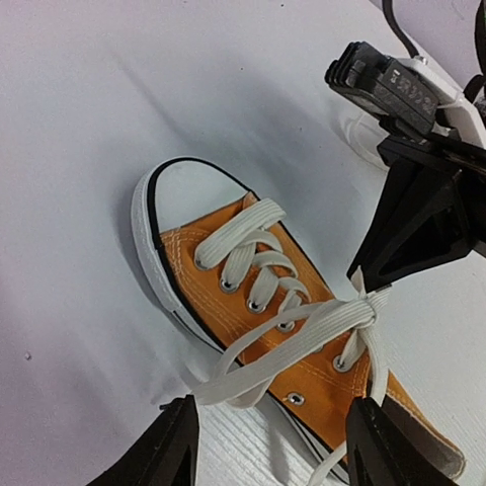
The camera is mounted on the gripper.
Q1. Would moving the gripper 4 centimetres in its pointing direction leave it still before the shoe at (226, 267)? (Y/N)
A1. Y.

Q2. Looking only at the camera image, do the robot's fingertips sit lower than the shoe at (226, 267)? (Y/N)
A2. Y.

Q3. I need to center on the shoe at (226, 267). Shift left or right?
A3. Left.

